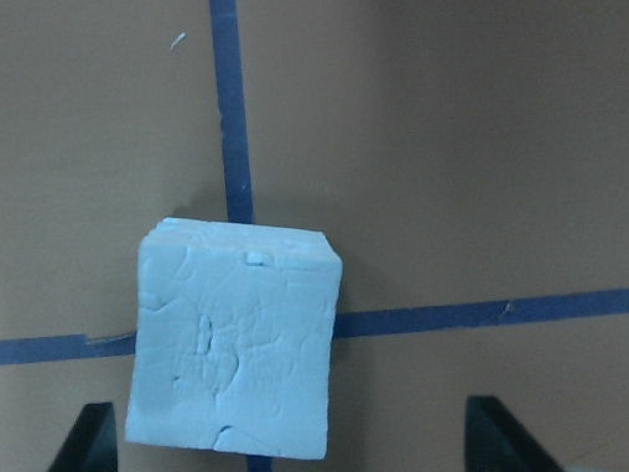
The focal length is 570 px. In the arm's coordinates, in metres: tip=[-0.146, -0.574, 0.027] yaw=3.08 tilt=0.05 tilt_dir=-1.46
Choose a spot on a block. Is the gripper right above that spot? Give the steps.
Block: pixel (233, 335)
Going straight down, the gripper lands at: (286, 412)
Error right in the picture ≈ -0.014 m
Error up in the picture ≈ 0.023 m
Picture right, in the arm's axes = (cos(yaw), sin(yaw)) = (cos(3.08), sin(3.08)) = (-0.998, 0.062)
Picture up, in the arm's axes = (-sin(yaw), cos(yaw)) = (-0.062, -0.998)
Move = error right × picture right + error up × picture up = -0.014 × (-0.998, 0.062) + 0.023 × (-0.062, -0.998) = (0.013, -0.024) m
Goal = tip + move = (-0.146, -0.574) + (0.013, -0.024) = (-0.133, -0.598) m
Distance to move = √(0.013² + (-0.024)²) = 0.027 m
Lined up (within 0.02 m)? 0.027 ≥ 0.02, so no
